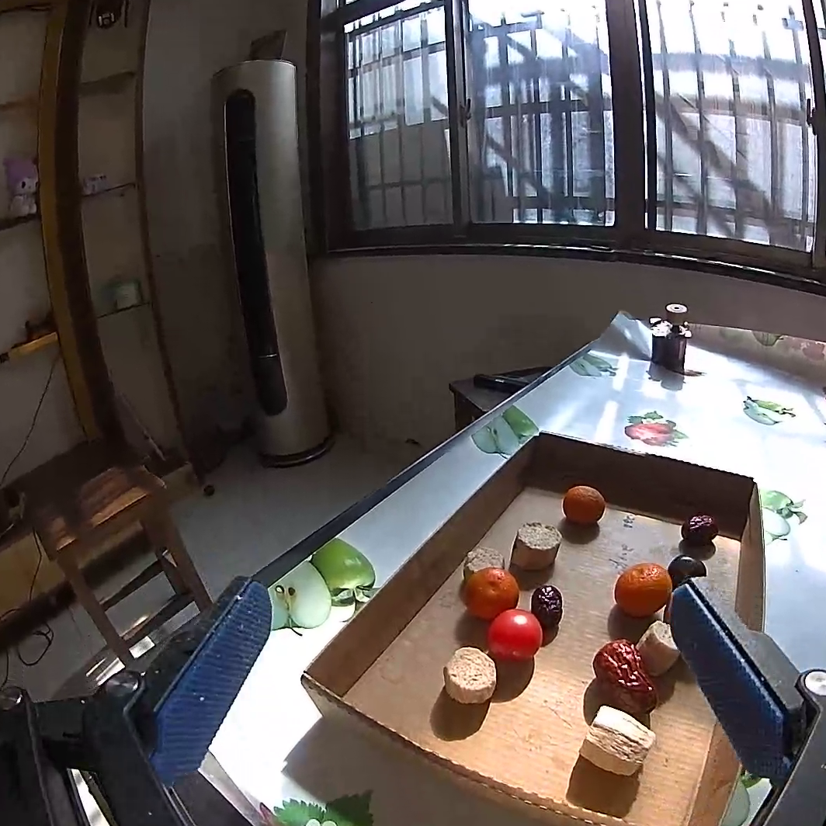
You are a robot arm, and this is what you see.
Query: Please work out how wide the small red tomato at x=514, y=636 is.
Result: Roughly 1.2 in.
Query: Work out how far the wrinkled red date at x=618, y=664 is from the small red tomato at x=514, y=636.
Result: Roughly 2.2 in.
